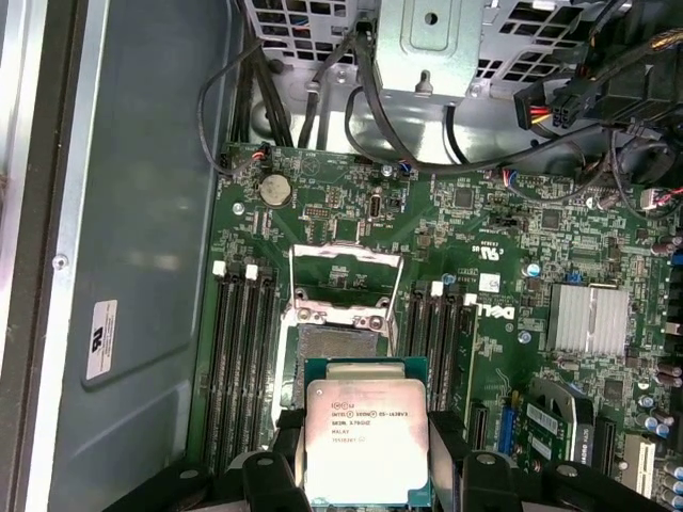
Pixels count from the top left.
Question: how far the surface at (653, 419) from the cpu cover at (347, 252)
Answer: 231 mm

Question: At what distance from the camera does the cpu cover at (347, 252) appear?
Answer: 221 mm

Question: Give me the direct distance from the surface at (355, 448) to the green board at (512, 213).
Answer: 195 mm

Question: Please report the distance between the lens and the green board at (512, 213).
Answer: 275 mm

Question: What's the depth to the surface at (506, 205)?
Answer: 276 mm

